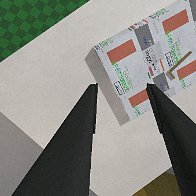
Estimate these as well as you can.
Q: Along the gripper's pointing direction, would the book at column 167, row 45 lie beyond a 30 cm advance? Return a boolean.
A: false
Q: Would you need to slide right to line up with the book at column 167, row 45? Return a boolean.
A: true
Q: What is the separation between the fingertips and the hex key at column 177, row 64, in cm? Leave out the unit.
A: 25
